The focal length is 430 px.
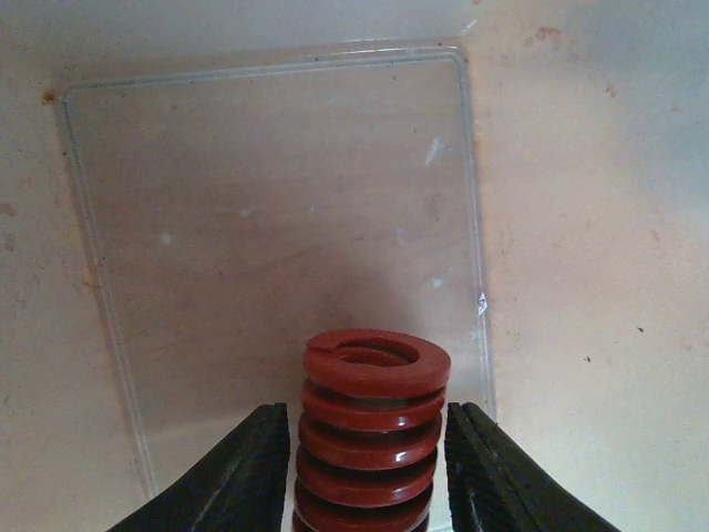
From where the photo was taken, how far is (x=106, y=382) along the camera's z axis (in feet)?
0.320

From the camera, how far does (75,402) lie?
0.097 meters

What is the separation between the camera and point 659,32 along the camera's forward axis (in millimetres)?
110

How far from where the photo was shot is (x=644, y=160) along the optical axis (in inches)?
4.49

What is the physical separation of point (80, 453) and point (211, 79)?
0.090m

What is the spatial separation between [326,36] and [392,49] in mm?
15

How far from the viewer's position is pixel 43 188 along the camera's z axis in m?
0.089

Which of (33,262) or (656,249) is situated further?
(656,249)

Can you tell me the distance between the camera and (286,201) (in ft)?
0.324

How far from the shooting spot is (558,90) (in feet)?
0.351

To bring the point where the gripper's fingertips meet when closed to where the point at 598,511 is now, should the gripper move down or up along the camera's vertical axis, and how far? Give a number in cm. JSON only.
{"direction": "down", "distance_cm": 4.0}

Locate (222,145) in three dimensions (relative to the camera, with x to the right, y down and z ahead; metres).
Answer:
(-0.031, -0.028, 0.094)

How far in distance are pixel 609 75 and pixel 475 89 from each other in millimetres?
37

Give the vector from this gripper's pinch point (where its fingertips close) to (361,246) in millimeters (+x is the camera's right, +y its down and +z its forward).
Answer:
(-1, -39, 8)

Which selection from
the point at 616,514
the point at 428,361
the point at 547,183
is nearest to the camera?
the point at 428,361

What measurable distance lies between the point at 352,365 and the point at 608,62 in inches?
3.89

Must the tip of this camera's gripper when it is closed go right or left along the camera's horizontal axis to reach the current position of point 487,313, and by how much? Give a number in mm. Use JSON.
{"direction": "right", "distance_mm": 32}

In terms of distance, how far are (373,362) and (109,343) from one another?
0.196 ft

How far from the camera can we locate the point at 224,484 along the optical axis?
6.0cm

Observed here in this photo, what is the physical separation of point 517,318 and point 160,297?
89mm

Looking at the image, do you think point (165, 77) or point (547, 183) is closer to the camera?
point (165, 77)

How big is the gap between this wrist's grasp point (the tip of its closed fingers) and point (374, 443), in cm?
1.6

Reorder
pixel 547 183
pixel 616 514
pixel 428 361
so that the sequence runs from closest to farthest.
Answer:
pixel 428 361
pixel 547 183
pixel 616 514

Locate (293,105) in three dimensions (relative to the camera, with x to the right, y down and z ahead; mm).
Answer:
(-15, -37, 96)

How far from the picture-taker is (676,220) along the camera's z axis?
0.119 m

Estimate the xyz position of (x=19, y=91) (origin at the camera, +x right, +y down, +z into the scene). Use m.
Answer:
(-0.069, -0.036, 0.086)

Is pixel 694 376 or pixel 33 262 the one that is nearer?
pixel 33 262
